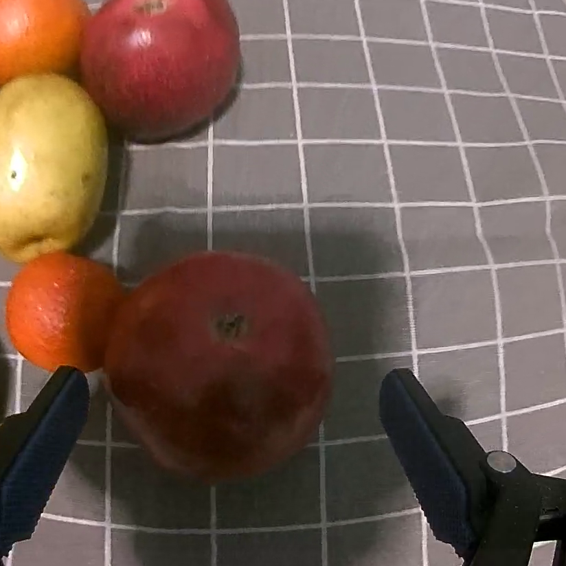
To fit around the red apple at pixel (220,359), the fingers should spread 61 mm.
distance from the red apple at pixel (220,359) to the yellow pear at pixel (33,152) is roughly 90 mm
